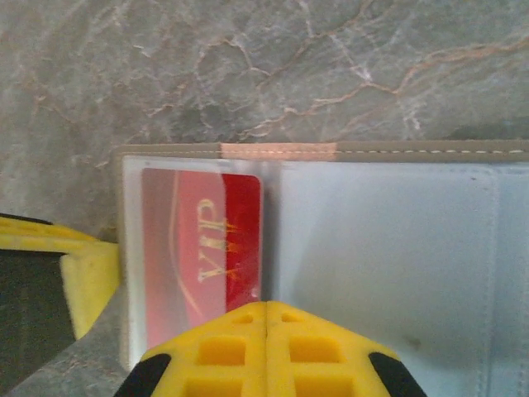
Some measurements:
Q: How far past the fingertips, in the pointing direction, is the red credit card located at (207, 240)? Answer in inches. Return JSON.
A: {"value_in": 0.9}
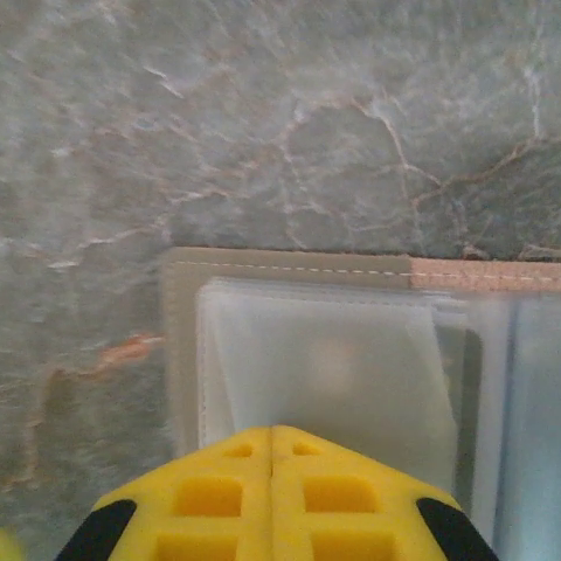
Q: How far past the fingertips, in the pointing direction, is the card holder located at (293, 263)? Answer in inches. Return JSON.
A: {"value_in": 1.0}
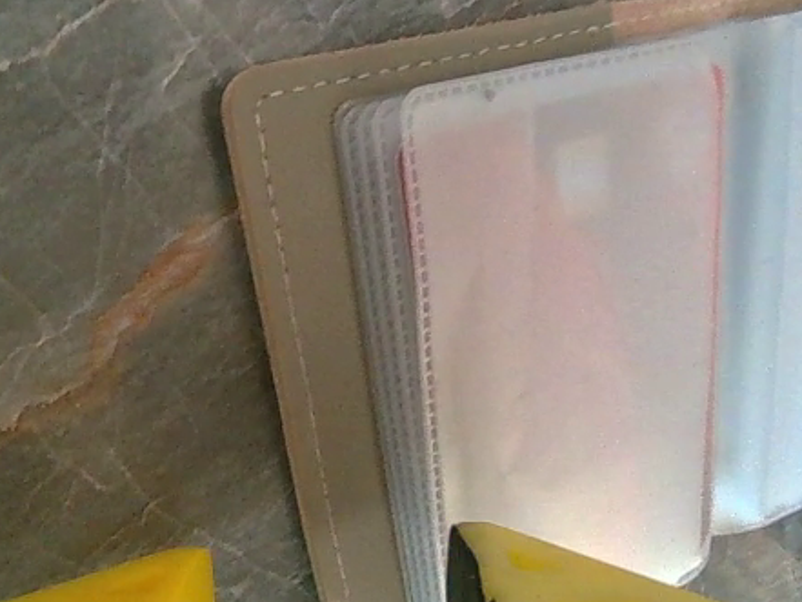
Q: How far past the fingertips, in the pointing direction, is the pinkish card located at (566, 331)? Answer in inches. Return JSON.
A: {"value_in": 0.9}
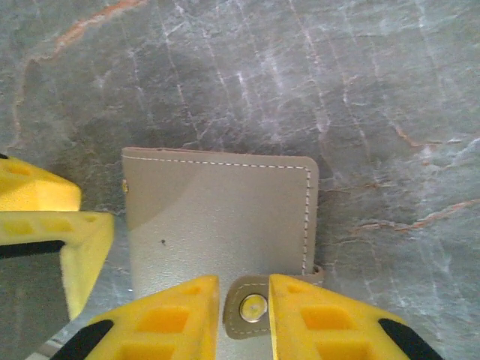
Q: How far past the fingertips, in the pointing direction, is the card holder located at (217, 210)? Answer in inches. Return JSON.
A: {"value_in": 0.9}
